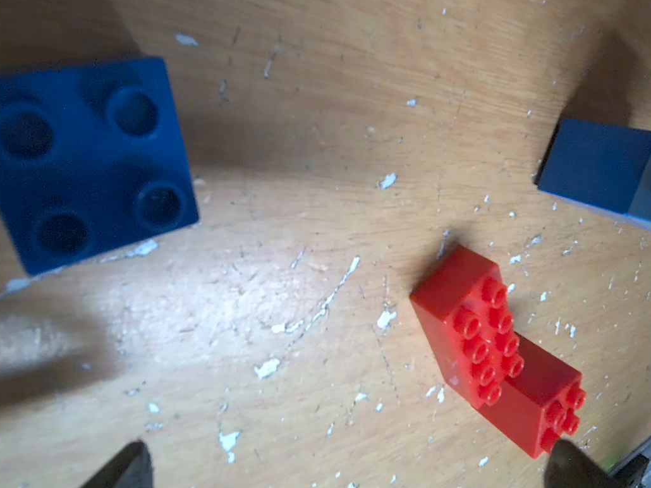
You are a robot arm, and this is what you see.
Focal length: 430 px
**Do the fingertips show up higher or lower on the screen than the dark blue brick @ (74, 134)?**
lower

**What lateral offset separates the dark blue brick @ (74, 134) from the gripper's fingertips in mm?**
left by 45

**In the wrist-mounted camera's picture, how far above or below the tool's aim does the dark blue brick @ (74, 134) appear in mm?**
up by 68

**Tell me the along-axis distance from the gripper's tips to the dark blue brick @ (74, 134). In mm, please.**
8

